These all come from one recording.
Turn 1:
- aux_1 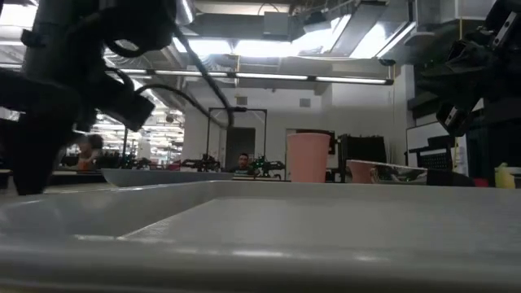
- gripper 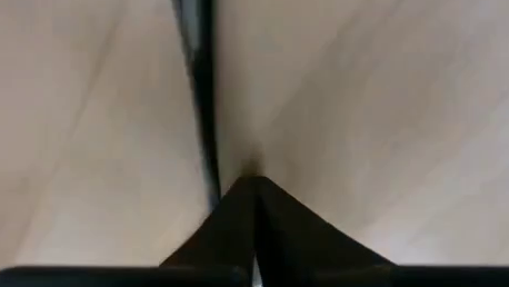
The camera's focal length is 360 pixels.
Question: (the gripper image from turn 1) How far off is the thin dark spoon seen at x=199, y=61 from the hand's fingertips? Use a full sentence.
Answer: The Euclidean distance from the gripper fingertips to the thin dark spoon seen at x=199, y=61 is 4.3 cm.

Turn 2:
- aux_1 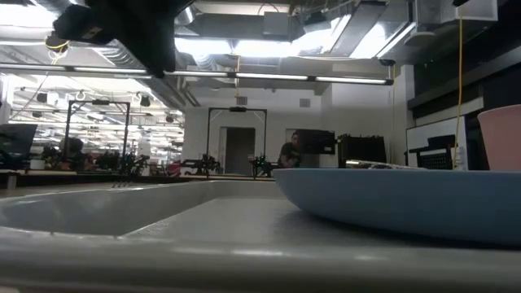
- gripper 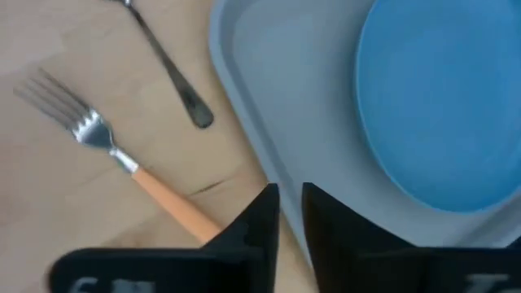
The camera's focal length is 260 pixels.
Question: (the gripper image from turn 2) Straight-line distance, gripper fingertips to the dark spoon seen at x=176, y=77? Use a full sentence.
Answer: Distance from the claw tips to the dark spoon seen at x=176, y=77 is estimated at 15.2 cm.

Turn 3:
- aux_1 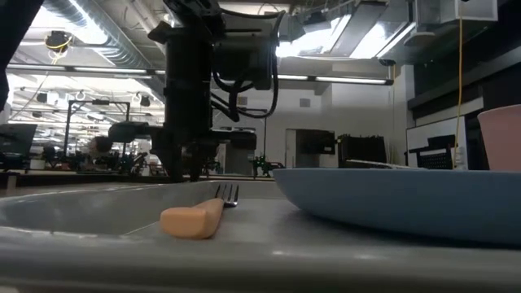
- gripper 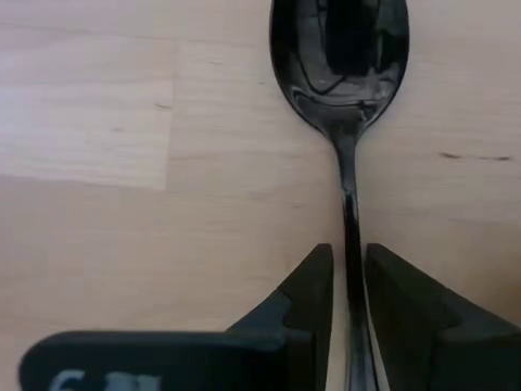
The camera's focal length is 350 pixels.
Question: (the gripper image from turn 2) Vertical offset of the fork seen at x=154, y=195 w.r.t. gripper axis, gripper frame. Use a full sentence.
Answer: From the hand camera's perspective, the fork seen at x=154, y=195 is offset from the gripper centerline by 5.1 cm down.

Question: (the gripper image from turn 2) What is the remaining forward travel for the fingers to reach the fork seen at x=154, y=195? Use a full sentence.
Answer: Along where the gripper points, the separation between its tips and the fork seen at x=154, y=195 is 8.8 cm.

